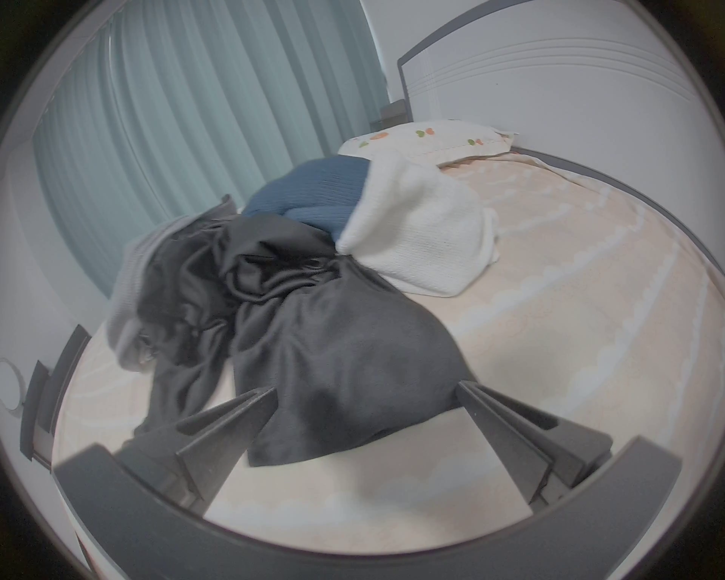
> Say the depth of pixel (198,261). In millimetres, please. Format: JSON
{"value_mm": 163}
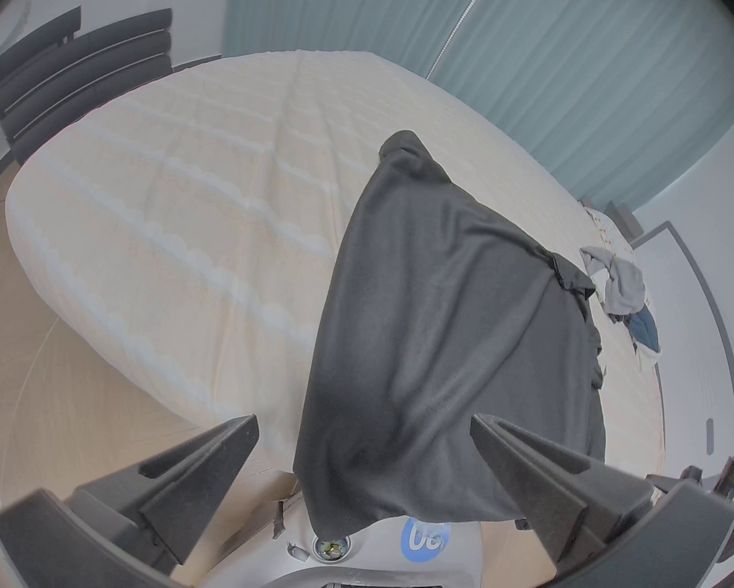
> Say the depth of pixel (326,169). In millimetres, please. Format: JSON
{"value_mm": 248}
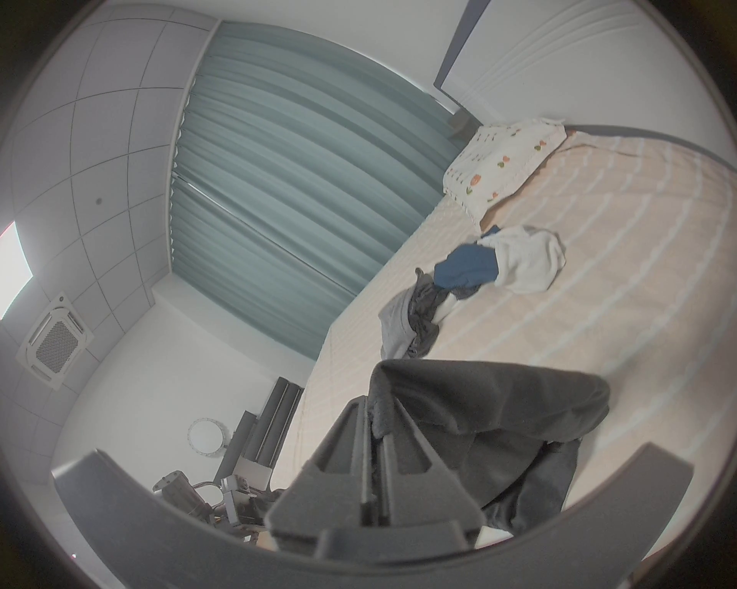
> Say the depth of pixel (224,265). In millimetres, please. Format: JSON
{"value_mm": 2094}
